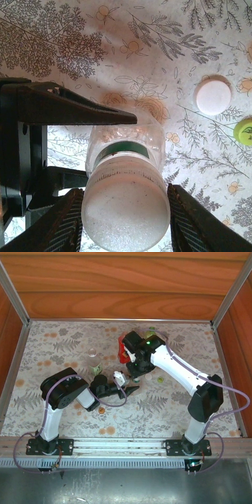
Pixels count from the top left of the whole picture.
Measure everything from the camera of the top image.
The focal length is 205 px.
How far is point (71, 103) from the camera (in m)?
0.125
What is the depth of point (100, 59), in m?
0.226
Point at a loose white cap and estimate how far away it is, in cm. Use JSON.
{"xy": [213, 95], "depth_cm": 22.4}
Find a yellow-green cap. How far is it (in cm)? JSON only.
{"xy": [247, 131], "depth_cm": 23.4}
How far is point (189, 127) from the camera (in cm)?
24.5
